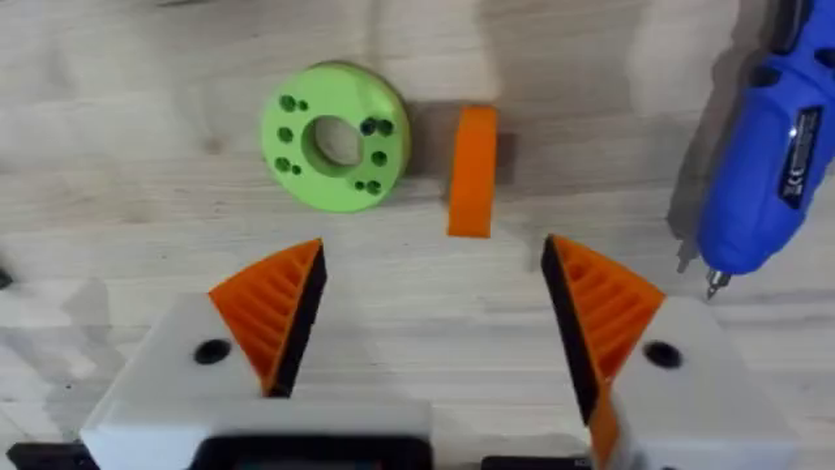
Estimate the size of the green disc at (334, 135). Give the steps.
Physical size ≈ 8.6 cm
Edges: (268, 103), (403, 170)
Size in the image = √((403 − 268)² + (170 − 103)²) = 151 px
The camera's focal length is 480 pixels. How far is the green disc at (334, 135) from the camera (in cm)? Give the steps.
Depth = focal length × physical size / size in the image = 480 × 8.6 / 151 = 27.3 cm
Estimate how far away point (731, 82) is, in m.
0.255
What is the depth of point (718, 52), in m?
0.249
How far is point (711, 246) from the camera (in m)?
0.260
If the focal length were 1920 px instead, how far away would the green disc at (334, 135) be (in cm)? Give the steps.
Depth = focal length × physical size / size in the image = 1920 × 8.6 / 151 = 109.4 cm
